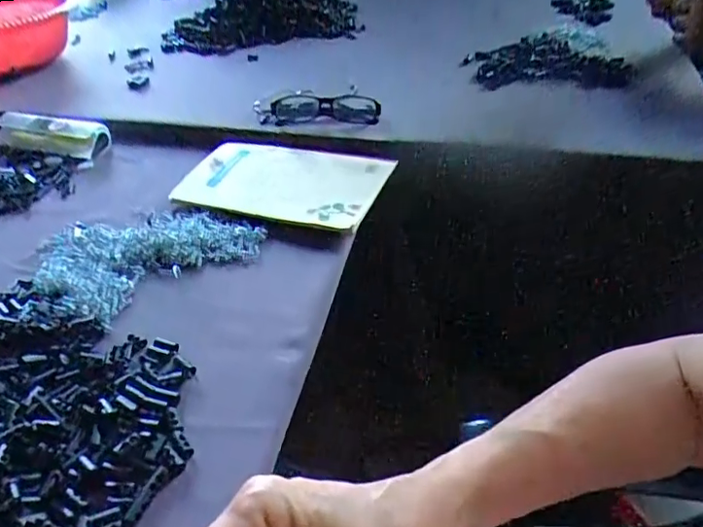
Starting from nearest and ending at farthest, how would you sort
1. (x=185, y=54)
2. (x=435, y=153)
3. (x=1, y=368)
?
(x=1, y=368) < (x=435, y=153) < (x=185, y=54)

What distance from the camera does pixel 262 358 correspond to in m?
0.417

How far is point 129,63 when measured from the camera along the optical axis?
2.969ft

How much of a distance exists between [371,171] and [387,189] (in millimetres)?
26

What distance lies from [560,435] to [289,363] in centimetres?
19.6

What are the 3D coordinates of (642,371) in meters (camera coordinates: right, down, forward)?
(0.167, 0.063, 0.328)

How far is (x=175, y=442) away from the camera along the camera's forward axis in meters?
0.349

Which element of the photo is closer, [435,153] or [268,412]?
[268,412]

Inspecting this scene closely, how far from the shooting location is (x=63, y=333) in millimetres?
421

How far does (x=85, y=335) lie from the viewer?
42.0 centimetres

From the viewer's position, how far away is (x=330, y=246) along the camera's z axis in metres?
0.518

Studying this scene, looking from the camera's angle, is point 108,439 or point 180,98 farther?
point 180,98

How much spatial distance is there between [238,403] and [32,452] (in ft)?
0.438

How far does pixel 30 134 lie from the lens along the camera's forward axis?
26.88 inches

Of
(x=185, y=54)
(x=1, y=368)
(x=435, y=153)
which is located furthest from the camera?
(x=185, y=54)

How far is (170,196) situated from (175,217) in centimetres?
4.1

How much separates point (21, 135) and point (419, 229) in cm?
52.3

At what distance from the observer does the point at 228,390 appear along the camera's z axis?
0.391 metres

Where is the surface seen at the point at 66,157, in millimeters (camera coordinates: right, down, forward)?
(-358, -134, 669)

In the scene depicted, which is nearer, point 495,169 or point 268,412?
point 268,412

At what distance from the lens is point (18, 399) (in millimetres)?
371

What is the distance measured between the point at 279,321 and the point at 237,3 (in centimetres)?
80.3

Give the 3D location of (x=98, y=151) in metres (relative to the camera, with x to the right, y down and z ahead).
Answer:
(-0.319, -0.142, 0.673)
